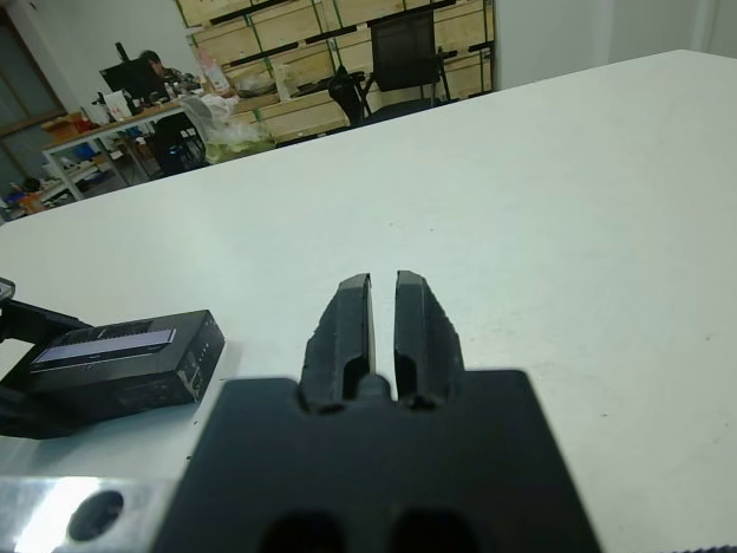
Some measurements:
Please report the distance between the lens and point x=691, y=241. (in m) A rough figure will do. Number only.
Answer:
0.2
Point x=265, y=136 — depth? (in m) A rough figure will do. Number only.
Answer:
2.6
depth of point x=193, y=19
(in m) A rough figure will do. Number only.
Answer:
2.8
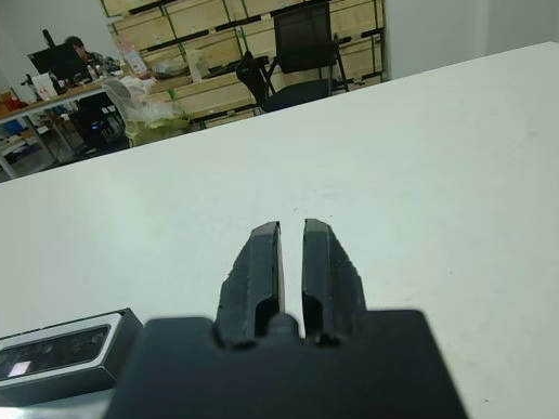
Please report the distance between the lens and point x=153, y=138. (in m) A rough figure will do. Number only.
Answer:
2.5
Point x=113, y=107 — depth? (in m) A rough figure will do. Number only.
Answer:
3.8
depth of point x=124, y=34
(in m) A rough figure will do. Number only.
Answer:
3.0
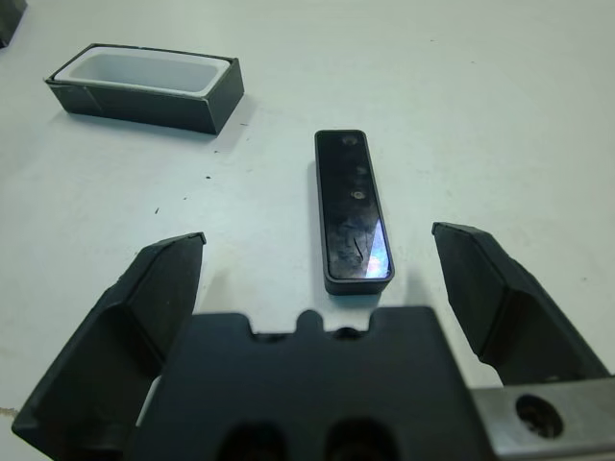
Point x=17, y=364 — depth? (in m) A rough figure will do. Number only.
Answer:
0.1
depth of point x=10, y=99
(in m) A rough figure will do. Number only.
Answer:
0.2
